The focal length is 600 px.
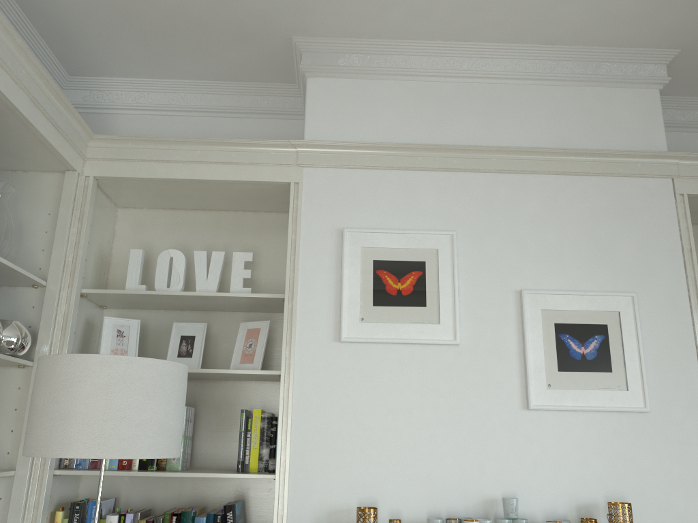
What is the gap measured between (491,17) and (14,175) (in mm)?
2205

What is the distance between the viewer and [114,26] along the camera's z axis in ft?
9.16

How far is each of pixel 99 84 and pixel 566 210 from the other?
2452 mm

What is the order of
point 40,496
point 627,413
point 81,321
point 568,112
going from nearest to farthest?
point 40,496 → point 627,413 → point 81,321 → point 568,112

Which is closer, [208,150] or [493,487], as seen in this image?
[493,487]

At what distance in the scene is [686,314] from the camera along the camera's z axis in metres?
2.58

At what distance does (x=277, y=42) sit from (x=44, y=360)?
6.08 feet

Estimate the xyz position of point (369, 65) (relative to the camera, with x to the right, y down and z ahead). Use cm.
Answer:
(10, -93, 285)

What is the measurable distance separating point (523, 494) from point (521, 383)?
16.7 inches

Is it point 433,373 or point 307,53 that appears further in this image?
point 307,53

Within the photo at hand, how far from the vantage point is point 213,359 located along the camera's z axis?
2844 mm

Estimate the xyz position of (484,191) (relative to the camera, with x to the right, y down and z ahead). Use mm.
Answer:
(611, -317, 2715)

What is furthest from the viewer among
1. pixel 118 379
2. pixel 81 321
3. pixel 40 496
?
pixel 81 321

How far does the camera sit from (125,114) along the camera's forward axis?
322cm

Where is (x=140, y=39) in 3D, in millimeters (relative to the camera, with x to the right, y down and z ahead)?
(-995, -1057, 2880)

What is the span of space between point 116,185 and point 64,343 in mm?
758

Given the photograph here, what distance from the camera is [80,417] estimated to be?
1584 millimetres

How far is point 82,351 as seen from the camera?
267 cm

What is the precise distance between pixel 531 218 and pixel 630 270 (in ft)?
1.56

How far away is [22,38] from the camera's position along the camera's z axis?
2.81 m

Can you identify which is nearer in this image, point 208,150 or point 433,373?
point 433,373

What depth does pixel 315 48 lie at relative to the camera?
2.85m

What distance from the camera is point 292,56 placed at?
9.79 feet
